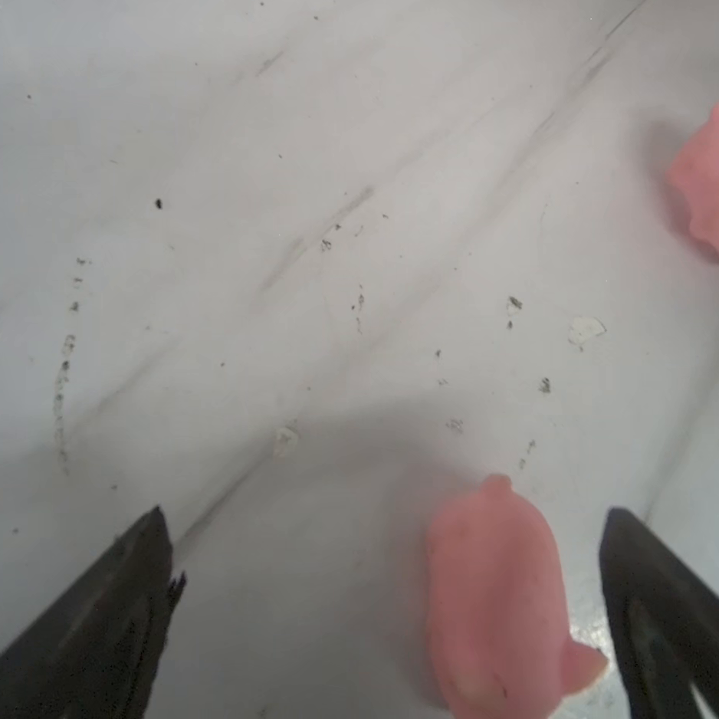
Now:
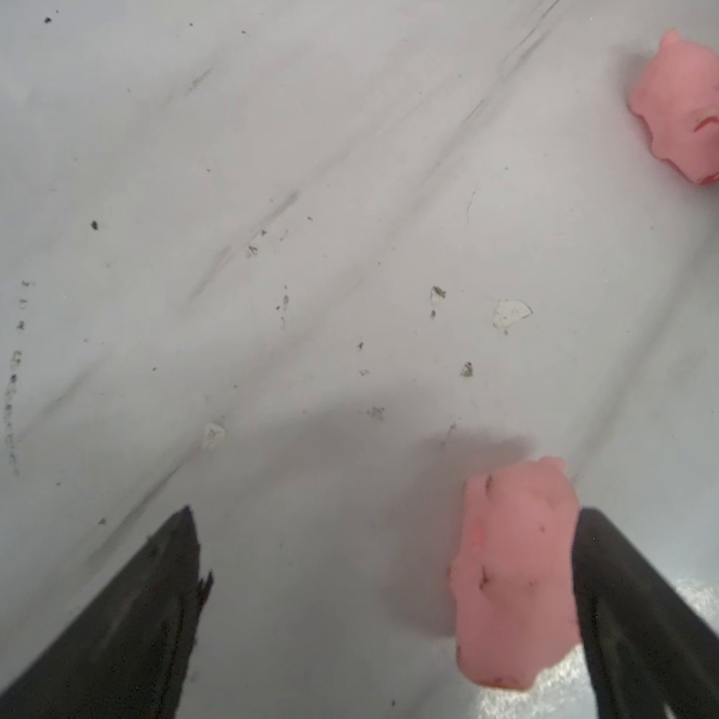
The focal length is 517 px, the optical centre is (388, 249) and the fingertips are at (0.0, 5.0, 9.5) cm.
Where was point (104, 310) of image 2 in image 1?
[168, 297]
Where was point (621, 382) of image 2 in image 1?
[691, 409]
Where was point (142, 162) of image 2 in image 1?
[210, 140]
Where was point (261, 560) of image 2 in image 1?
[334, 579]
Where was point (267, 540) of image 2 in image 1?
[344, 558]
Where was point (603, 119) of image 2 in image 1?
[666, 145]
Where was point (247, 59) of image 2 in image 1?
[318, 47]
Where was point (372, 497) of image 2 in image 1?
[452, 516]
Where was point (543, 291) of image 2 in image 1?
[617, 310]
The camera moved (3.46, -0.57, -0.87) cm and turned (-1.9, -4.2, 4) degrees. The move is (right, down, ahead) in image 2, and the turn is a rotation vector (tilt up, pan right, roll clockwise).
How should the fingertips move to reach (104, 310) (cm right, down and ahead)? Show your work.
In image 1: (168, 297)
Lens distortion: small
With the camera's turn undone = (168, 297) rotated by (1.9, 4.2, -4) degrees = (215, 292)
Shift in x = 215 - 104 = 111 px
Pixels from centre = 215 - 388 = -173 px
Depth = (focal length × move right - pixels from centre × move ahead) / shift = (517 × 3.46 - (-173) × (-0.87)) / 111 = (1788.82 - 150.51) / 111 = 1638.31 / 111 = 14.8 cm
Right of the camera = (x - centre x) × depth / focal length = (104 - 388) × 14.8 / 517 = -8.1 cm
Down from the camera = (y - centre y) × depth / focal length = (310 - 249) × 14.8 / 517 = 1.7 cm
From the fingertips = (right, down, depth) - fingertips = (-8.1, 1.7, 14.8) - (0.0, 5.0, 9.5) = (-8.1, -3.3, 5.3) cm
Would the fingertips close on that exact spot? no
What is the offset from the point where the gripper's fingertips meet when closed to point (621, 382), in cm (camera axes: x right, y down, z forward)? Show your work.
In image 1: (691, 409)
Lens distortion: small
With the camera's turn undone = (691, 409) rotated by (1.9, 4.2, -4) degrees = (752, 374)
Shift in x = 752 - 621 = 131 px
Pixels from centre = 752 - 388 = 364 px
Depth = (focal length × move right - pixels from centre × move ahead) / shift = (517 × 3.46 - 364 × (-0.87)) / 131 = (1788.82 - (-316.68)) / 131 = 2105.5 / 131 = 16.1 cm
Right of the camera ≈ 7.3 cm
Down from the camera ≈ 3.9 cm
From the fingertips = (right, down, depth) - fingertips = (7.3, 3.9, 16.1) - (0.0, 5.0, 9.5) = (7.3, -1.1, 6.6) cm
Would the fingertips close on that exact spot? no
